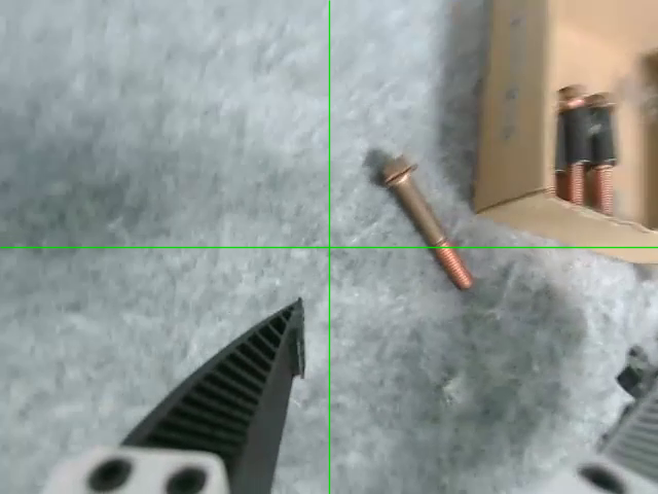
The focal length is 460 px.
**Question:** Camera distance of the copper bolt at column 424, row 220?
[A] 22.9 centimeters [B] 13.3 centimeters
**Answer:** A

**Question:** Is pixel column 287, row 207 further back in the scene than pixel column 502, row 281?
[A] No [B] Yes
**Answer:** A

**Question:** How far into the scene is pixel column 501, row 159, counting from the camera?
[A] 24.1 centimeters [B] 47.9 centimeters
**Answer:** A

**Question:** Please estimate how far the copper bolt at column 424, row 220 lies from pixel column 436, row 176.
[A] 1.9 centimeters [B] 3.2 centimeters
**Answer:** B

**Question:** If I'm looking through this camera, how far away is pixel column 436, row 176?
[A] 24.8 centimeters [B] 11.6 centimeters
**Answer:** A

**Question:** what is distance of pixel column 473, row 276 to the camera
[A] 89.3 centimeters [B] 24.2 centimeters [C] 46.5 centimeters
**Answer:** B

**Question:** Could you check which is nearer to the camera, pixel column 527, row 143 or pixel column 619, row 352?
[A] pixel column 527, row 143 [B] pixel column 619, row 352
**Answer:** A

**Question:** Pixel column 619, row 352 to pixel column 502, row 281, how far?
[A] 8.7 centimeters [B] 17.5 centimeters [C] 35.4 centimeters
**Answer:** A

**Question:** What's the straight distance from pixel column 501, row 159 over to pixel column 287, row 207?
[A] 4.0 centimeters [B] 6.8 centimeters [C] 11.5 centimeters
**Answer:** C

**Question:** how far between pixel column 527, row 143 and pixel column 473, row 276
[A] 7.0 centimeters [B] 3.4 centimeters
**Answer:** A

